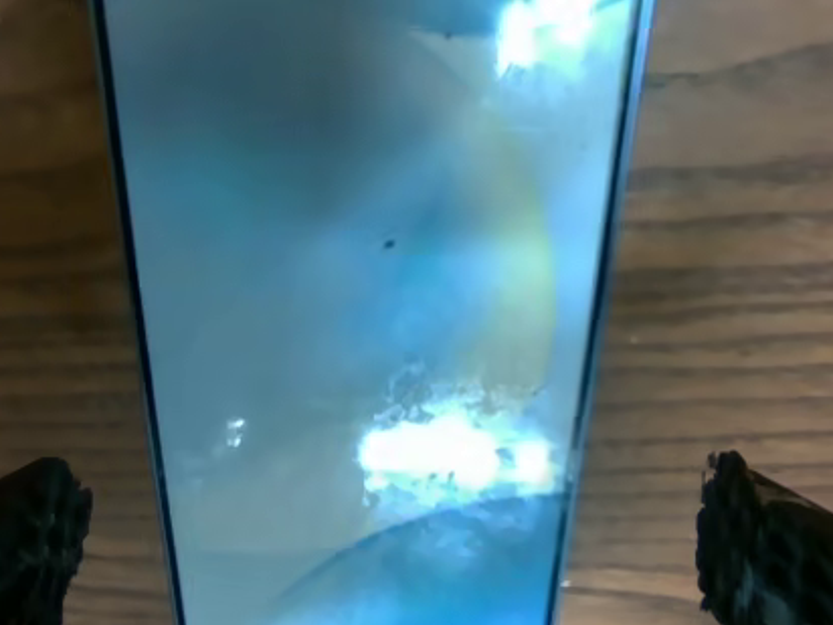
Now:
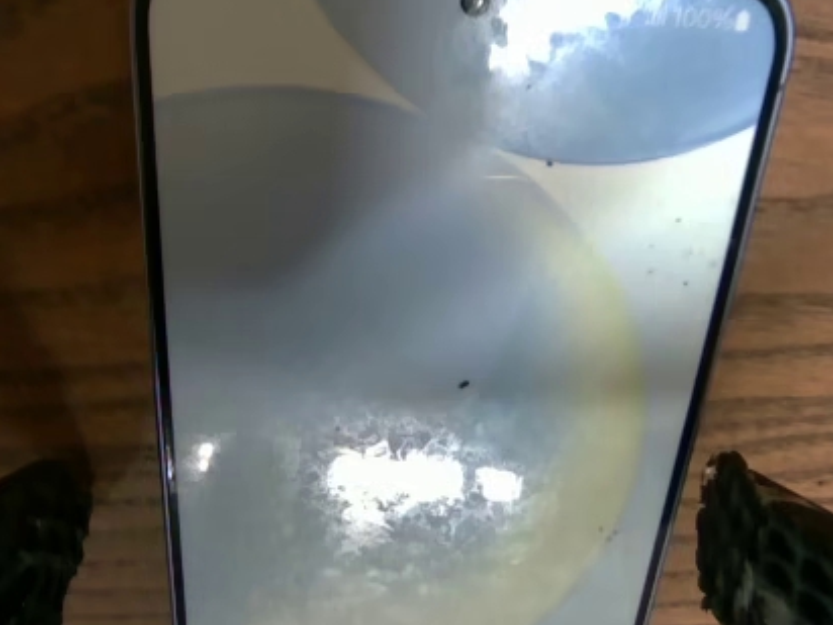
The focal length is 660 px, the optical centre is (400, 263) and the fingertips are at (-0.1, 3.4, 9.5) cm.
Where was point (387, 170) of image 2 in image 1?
[306, 48]
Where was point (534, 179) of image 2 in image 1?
[435, 51]
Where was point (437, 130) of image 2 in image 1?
[347, 9]
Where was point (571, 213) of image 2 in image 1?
[472, 82]
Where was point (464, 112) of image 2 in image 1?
out of view
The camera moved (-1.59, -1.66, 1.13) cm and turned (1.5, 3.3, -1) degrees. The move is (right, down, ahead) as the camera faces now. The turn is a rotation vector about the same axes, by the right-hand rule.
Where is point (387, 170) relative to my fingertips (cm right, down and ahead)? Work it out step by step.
Match in image 1: (306, 48)
Lens distortion: small
With the camera's turn undone = (306, 48) rotated by (-1.5, -3.3, 1) degrees = (271, 63)
Shift in x = 271 - 387 = -116 px
Pixels from centre = 271 - 400 = -129 px
Depth = (focal length * move right - pixels from centre * move ahead) / shift = (660 * (-1.59) - (-129) * 1.13) / (-116) = (-1049.4 - (-145.77)) / (-116) = -903.63 / (-116) = 7.8 cm
Right of the camera = (x - centre x) * depth / focal length = (387 - 400) * 7.8 / 660 = -0.2 cm
Down from the camera = (y - centre y) * depth / focal length = (170 - 263) * 7.8 / 660 = -1.1 cm
Offset = (right, down, depth) - fingertips = (-0.2, -1.1, 7.8) - (-0.1, 3.4, 9.5) = (-0.1, -4.5, -1.7) cm
Would the fingertips close on that exact spot? no
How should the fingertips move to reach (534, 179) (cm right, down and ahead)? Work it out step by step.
Match in image 1: (435, 51)
Lens distortion: small
With the camera's turn undone = (435, 51) rotated by (-1.5, -3.3, 1) degrees = (400, 71)
Shift in x = 400 - 534 = -134 px
Pixels from centre = 400 - 400 = 0 px
Depth = (focal length * move right - pixels from centre * move ahead) / shift = (660 * (-1.59) - 0 * 1.13) / (-134) = (-1049.4 - 0) / (-134) = -1049.4 / (-134) = 7.8 cm
Right of the camera = (x - centre x) * depth / focal length = (534 - 400) * 7.8 / 660 = 1.6 cm
Down from the camera = (y - centre y) * depth / focal length = (179 - 263) * 7.8 / 660 = -1.0 cm
Offset = (right, down, depth) - fingertips = (1.6, -1.0, 7.8) - (-0.1, 3.4, 9.5) = (1.7, -4.4, -1.7) cm
Would the fingertips close on that exact spot? no
